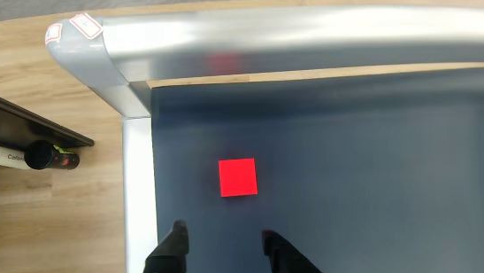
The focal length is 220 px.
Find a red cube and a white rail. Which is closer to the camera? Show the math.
Red cube: at (237, 178), depth: about 18.1 cm
White rail: at (136, 178), depth: about 20.9 cm
Comparison: 18.1 < 20.9
Answer: red cube
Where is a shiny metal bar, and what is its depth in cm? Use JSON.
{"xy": [301, 35], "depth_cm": 13.2}
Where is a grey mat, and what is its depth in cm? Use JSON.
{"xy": [371, 185], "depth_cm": 21.6}
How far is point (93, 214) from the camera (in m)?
0.919
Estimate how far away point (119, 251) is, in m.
0.904
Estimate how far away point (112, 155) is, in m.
0.946
